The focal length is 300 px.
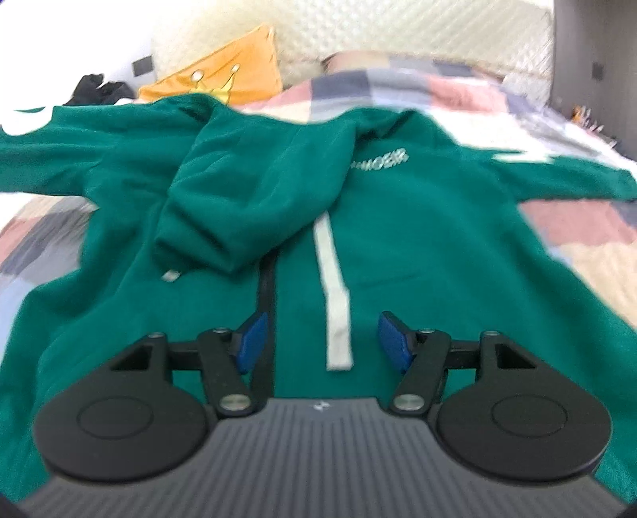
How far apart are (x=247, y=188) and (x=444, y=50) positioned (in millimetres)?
1050

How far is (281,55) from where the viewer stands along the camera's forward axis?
95.2 centimetres

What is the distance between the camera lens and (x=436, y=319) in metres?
0.174

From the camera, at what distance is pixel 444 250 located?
0.219m

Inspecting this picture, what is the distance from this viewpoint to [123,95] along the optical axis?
106.9 cm

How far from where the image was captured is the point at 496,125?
24.07 inches

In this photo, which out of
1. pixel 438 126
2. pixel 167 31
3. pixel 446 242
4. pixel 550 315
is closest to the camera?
pixel 550 315

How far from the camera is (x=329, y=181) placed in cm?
29.9

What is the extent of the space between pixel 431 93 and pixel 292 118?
0.388 m

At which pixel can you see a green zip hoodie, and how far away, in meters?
[418, 223], 0.248 meters

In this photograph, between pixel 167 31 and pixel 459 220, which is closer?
pixel 459 220

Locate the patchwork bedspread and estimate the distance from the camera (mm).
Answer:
(577,227), 284 mm

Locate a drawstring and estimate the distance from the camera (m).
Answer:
(335,295), 0.194 m

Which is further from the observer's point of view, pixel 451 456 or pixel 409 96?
pixel 409 96

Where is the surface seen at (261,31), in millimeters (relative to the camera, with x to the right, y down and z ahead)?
(-234, -789, 854)

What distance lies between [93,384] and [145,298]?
18.3 cm

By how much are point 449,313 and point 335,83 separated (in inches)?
29.67

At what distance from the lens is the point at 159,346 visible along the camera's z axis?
7.6 centimetres

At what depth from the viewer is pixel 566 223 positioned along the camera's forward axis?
0.955 ft

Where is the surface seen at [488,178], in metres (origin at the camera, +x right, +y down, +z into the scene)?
(0.185, -0.078, 0.293)
